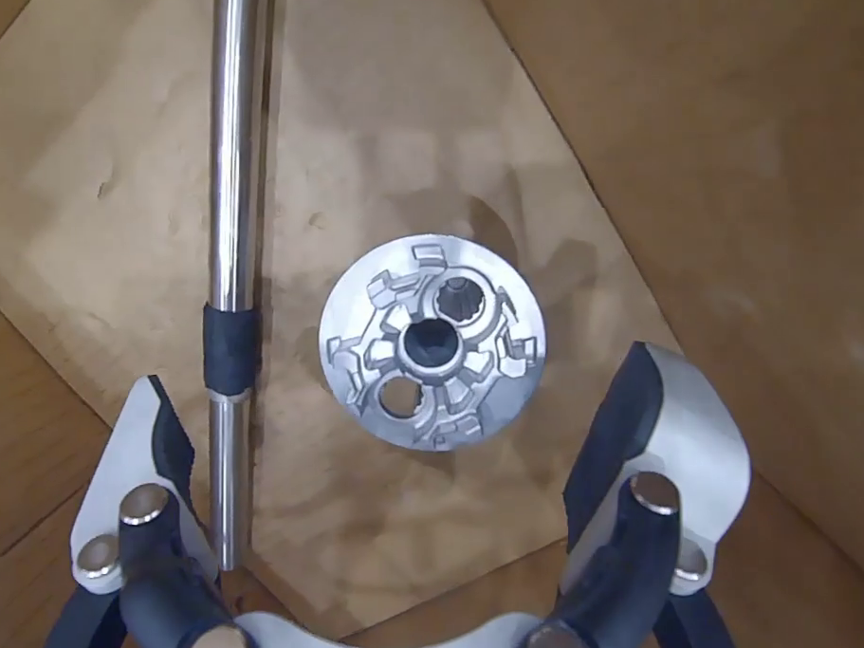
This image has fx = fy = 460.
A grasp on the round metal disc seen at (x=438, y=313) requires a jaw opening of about 2.3 inches.
